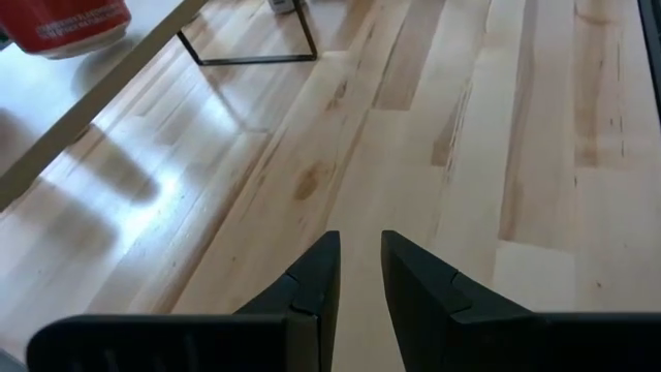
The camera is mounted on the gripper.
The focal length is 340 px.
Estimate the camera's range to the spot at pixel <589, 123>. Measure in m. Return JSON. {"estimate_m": 0.257}
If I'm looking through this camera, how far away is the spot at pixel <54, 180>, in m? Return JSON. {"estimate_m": 0.419}
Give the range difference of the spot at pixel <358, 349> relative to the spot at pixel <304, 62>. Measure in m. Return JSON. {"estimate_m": -0.212}
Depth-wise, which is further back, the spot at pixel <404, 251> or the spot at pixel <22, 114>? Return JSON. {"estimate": "spot at pixel <22, 114>"}
